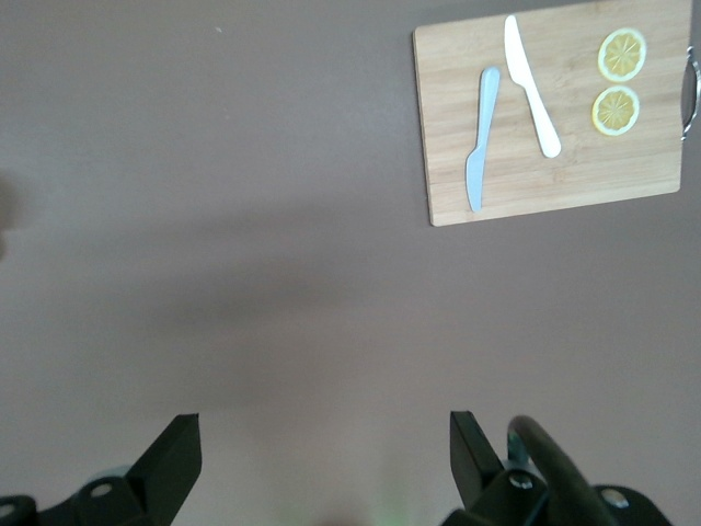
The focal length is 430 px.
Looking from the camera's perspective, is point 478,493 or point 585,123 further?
point 585,123

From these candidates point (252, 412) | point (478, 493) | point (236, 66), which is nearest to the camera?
point (478, 493)

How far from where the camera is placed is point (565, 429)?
64.4 cm

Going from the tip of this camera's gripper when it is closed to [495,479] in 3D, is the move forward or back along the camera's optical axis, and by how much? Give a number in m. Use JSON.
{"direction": "back", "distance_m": 0.056}

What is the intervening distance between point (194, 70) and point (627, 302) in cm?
65.3

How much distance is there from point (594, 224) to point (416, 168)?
0.254 metres

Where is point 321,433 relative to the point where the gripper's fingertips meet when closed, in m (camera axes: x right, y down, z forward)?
(-0.037, 0.192, 0.467)

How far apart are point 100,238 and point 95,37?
0.240 meters

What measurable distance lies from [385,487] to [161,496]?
616 millimetres

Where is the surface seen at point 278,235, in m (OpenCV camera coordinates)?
(-0.098, -0.039, 0.556)

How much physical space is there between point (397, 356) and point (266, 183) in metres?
0.298

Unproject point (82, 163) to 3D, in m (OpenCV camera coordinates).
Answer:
(-0.338, -0.126, 0.525)

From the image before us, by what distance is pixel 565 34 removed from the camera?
0.498m

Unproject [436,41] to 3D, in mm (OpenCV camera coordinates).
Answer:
(97, -262, 492)

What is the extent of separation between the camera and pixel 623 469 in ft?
2.183

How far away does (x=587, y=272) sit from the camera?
58.3cm

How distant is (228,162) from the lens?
53.2cm

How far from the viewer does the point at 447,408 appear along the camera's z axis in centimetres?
62.8

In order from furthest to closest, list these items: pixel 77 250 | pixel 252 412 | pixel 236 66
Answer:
1. pixel 252 412
2. pixel 77 250
3. pixel 236 66

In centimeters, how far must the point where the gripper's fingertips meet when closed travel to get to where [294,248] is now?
41.2

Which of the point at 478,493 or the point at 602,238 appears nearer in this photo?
the point at 478,493

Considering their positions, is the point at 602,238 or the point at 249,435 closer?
the point at 602,238

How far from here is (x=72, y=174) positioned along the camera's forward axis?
0.528 meters

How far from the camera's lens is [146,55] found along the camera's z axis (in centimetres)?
49.8

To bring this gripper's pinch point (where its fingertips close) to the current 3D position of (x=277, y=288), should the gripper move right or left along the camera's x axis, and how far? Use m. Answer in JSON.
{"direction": "left", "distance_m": 0.091}

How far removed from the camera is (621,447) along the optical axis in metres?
0.656

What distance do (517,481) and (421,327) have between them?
496 millimetres
